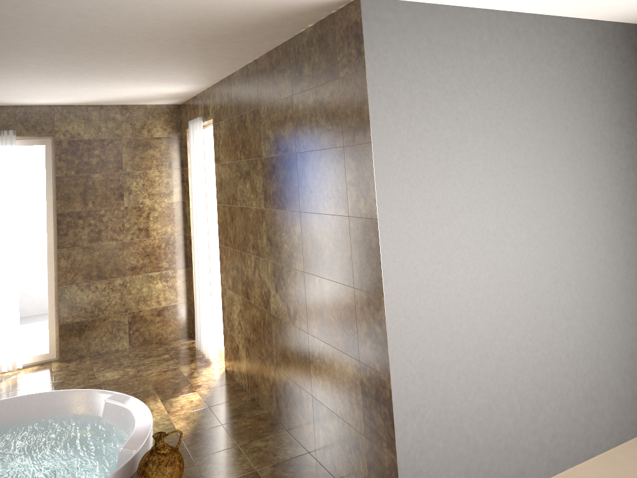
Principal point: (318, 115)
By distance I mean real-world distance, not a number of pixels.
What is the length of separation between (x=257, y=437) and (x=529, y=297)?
1951mm

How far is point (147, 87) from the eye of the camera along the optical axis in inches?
187

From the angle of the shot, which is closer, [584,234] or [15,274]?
[584,234]

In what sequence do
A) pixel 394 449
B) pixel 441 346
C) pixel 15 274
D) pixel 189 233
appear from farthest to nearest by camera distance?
pixel 189 233
pixel 15 274
pixel 441 346
pixel 394 449

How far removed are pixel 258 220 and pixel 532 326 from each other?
1.92m

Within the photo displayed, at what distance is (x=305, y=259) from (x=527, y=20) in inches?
75.6

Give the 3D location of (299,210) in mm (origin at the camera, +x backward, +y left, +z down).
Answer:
(-3276, 116, 577)

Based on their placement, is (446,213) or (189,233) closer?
(446,213)

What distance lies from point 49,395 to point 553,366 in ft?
11.2

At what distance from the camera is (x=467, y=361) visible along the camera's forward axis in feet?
8.69

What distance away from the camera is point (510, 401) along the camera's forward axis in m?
2.74

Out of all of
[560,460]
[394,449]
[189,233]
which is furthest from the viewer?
[189,233]

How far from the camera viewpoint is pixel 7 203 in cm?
511

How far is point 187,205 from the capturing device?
5.80 meters

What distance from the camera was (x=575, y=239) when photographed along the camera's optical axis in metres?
3.10

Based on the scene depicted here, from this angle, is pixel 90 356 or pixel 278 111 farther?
pixel 90 356

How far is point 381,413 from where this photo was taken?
2.51 meters

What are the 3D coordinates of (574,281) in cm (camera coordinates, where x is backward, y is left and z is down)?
(-305, -145, 94)

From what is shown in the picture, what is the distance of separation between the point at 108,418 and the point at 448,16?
342 centimetres

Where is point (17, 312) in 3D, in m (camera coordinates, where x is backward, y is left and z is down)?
(-5.05, 2.83, 1.85)

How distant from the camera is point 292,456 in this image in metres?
3.18

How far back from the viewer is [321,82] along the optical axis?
9.82 ft

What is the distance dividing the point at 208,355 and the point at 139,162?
2.07 metres
